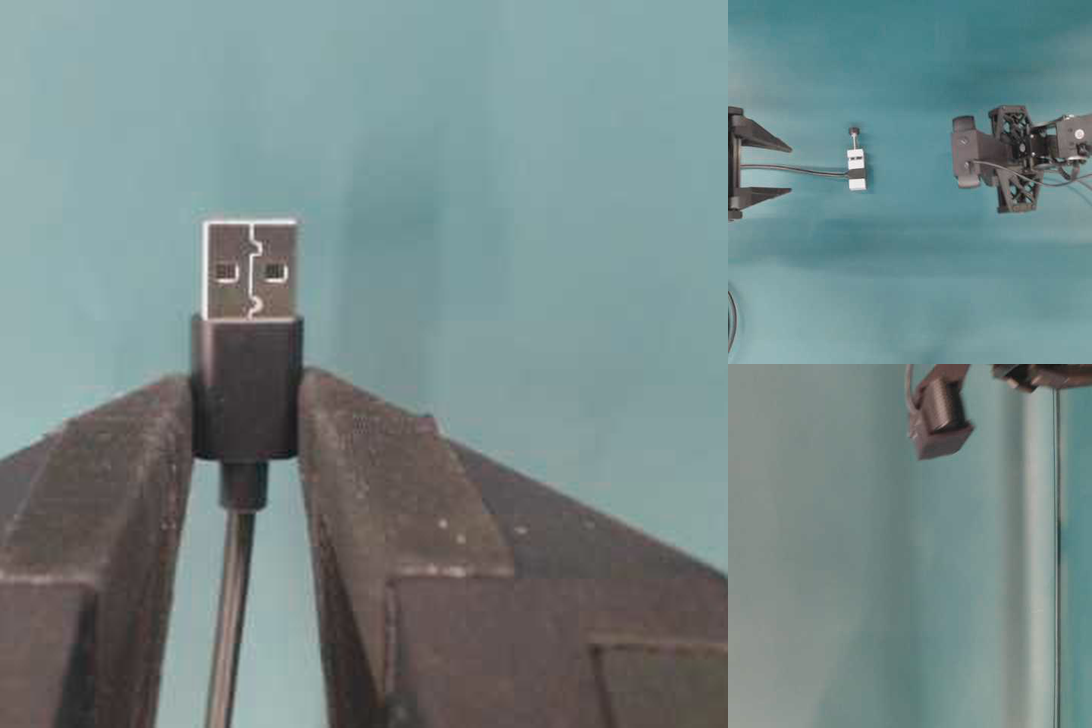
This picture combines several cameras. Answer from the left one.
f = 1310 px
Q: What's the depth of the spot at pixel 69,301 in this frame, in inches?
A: 7.4 in.
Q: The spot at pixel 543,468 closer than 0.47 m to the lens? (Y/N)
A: Y.
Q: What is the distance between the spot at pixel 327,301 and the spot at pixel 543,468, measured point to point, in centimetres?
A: 4.4 cm.
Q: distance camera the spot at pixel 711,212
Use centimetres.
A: 20.3 cm.
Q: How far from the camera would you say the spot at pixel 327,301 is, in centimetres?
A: 19.5 cm.
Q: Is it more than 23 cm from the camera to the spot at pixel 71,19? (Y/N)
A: N.
